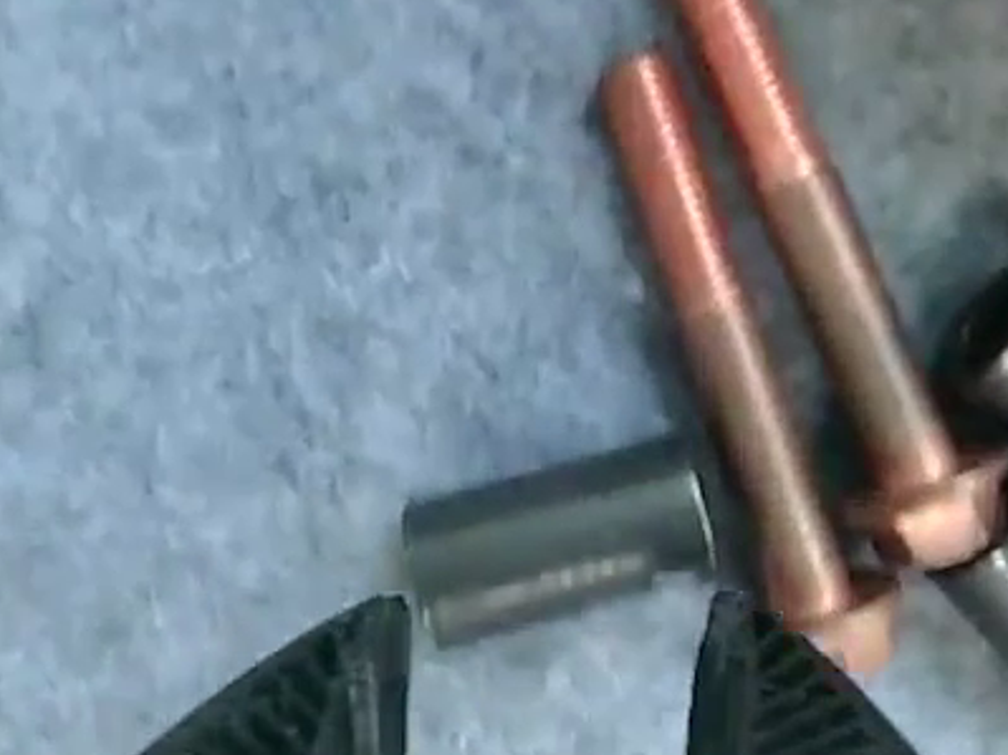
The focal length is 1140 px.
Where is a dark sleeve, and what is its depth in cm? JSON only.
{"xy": [554, 539], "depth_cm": 13.6}
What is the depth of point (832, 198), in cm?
13.0
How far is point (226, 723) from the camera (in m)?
0.103
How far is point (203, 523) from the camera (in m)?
0.145
